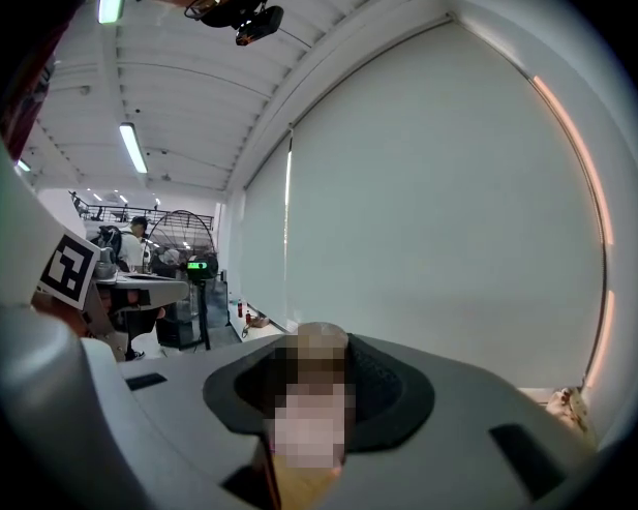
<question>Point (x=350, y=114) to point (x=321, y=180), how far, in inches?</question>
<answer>About 20.0 in, straight-line.</answer>
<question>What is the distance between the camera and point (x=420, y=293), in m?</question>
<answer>Its depth is about 0.522 m.</answer>
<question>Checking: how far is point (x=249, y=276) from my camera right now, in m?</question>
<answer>2.146 m or so.</answer>
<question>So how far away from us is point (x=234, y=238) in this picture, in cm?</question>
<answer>The camera is 263.6 cm from point (x=234, y=238).</answer>
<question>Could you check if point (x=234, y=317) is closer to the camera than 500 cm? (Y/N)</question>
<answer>Y</answer>
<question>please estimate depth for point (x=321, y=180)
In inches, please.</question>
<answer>Maybe 39.6 in.</answer>
